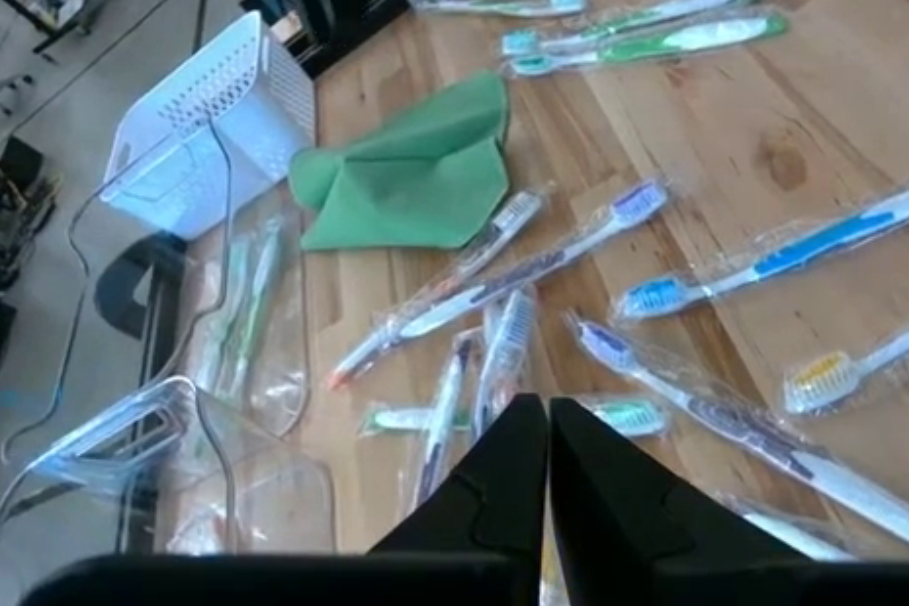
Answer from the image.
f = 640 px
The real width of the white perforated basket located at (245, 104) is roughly 0.207 m.
